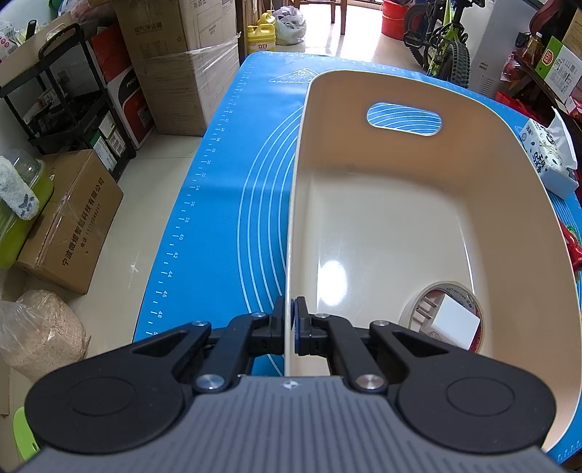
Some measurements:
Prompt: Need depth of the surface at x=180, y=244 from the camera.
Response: 24.7cm.

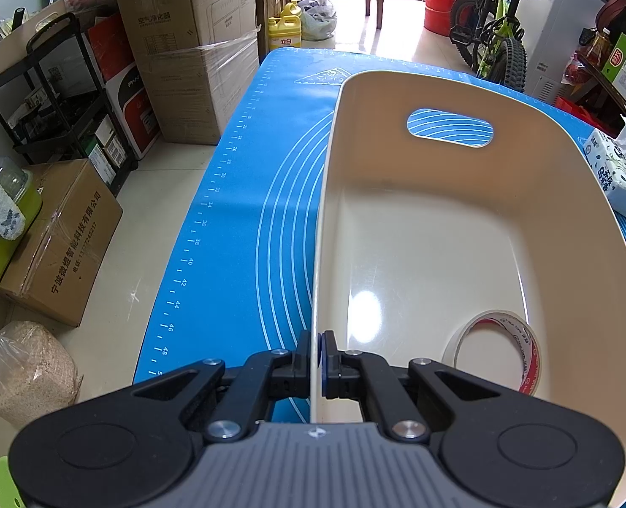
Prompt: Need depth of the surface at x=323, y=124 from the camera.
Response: 34.1cm.

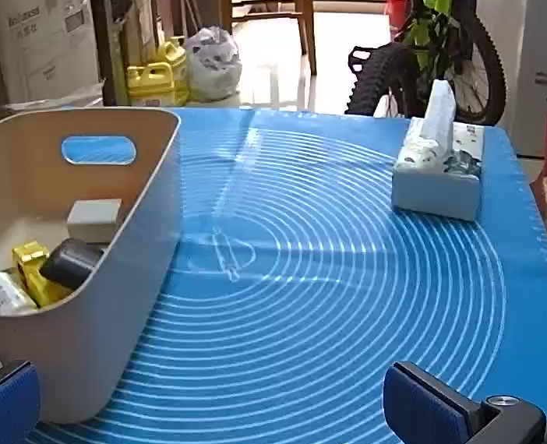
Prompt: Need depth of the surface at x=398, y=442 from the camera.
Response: 36.3cm.

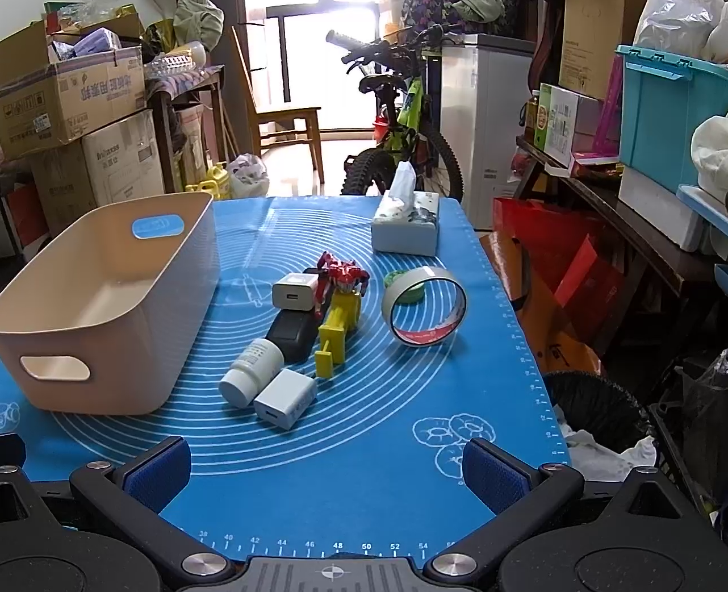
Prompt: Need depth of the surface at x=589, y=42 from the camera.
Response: 89.2cm.

